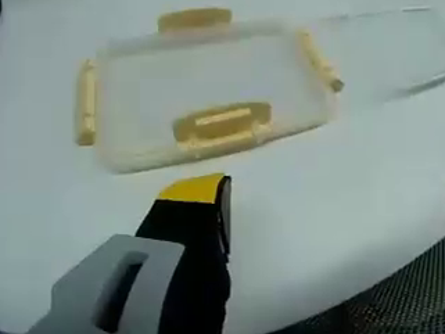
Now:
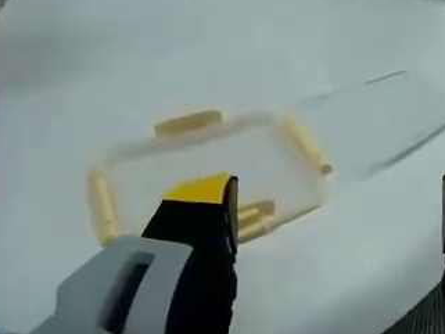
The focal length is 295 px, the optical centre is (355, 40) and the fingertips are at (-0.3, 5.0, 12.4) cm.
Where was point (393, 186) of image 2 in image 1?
[405, 118]
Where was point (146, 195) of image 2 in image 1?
[136, 91]
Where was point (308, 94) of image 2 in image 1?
[324, 12]
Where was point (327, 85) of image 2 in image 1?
[348, 7]
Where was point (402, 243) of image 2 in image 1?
[410, 197]
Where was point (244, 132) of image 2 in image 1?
[253, 38]
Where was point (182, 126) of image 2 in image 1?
[187, 22]
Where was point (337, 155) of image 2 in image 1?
[350, 74]
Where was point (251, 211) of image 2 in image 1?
[242, 111]
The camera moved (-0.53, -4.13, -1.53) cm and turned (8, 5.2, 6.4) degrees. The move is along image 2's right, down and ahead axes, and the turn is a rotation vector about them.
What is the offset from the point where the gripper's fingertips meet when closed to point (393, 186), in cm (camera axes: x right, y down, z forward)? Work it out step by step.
In image 1: (405, 118)
Lens distortion: too large to triangulate
Depth ≈ 24.3 cm
Right of the camera ≈ 3.4 cm
Down from the camera ≈ 13.3 cm
From the fingertips = (right, down, depth) − fingertips = (3.4, 13.3, 24.3) − (-0.3, 5.0, 12.4) = (3.7, 8.3, 11.9) cm
Between the fingers? no
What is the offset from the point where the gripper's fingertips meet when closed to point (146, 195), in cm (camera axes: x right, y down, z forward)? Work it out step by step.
In image 1: (136, 91)
Lens distortion: too large to triangulate
Depth ≈ 15.7 cm
Right of the camera ≈ -15.9 cm
Down from the camera ≈ 11.8 cm
From the fingertips = (right, down, depth) − fingertips = (-15.9, 11.8, 15.7) − (-0.3, 5.0, 12.4) = (-15.6, 6.8, 3.3) cm
Between the fingers? no
